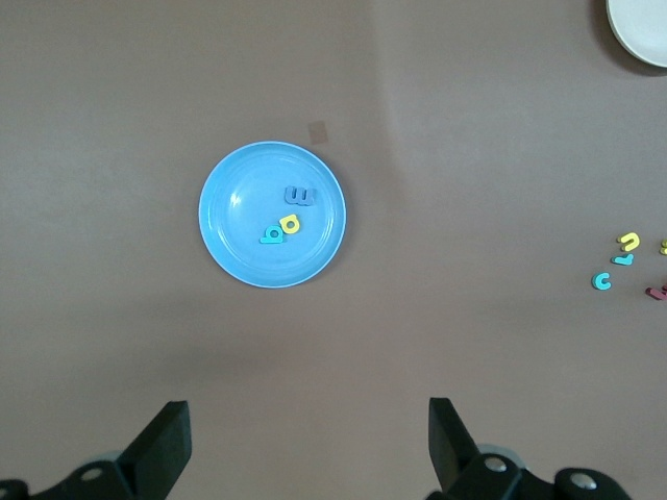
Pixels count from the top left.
Tell me how wide the blue plate is. (in m) Answer: 0.197
What depth does the camera see the blue plate at? (in m) Answer: 0.560
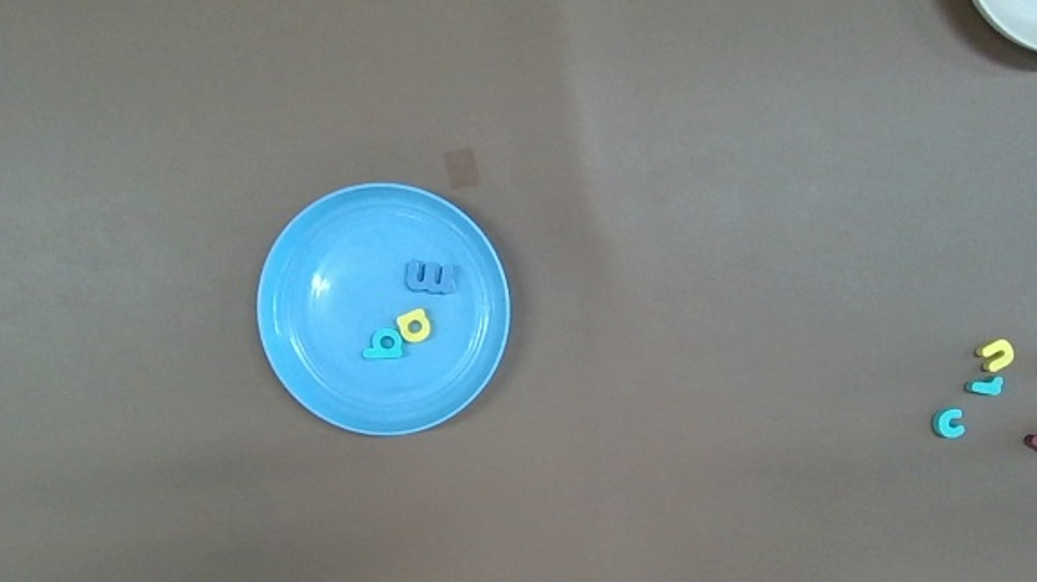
What depth does the camera see the blue plate at? (in m) Answer: 0.562
